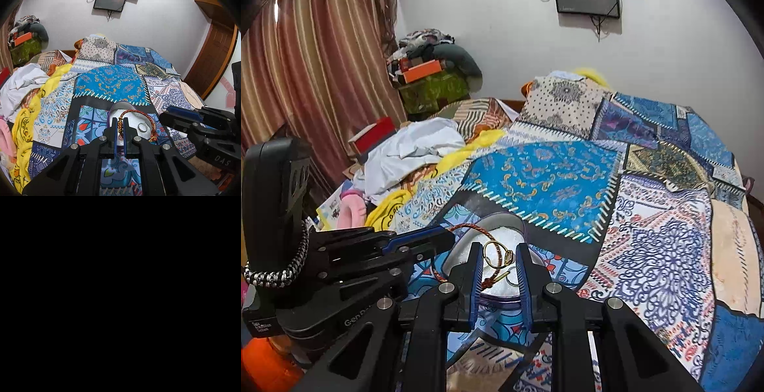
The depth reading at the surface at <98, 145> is 6.9 centimetres.
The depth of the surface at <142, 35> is 121.9 centimetres.
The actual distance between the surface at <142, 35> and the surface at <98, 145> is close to 158.5 centimetres.
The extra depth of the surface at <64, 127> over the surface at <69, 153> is 11.1 centimetres.
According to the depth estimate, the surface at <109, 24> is 103.4 centimetres from the camera.
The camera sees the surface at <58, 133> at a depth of 15.6 centimetres.
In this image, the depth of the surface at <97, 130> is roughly 16.9 centimetres.
